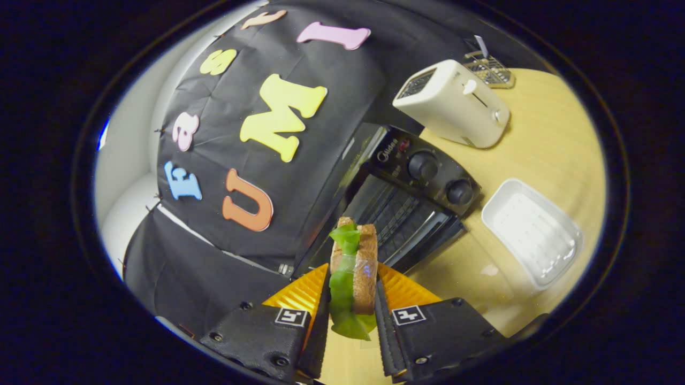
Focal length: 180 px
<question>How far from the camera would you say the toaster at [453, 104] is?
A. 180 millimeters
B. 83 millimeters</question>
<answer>A.</answer>
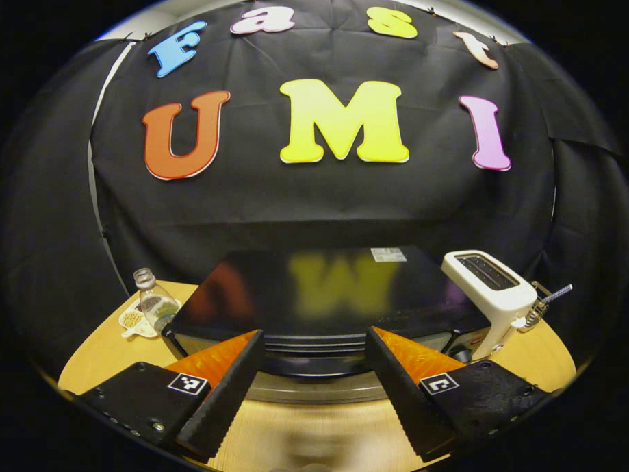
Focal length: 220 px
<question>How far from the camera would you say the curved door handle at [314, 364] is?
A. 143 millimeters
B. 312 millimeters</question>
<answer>A.</answer>
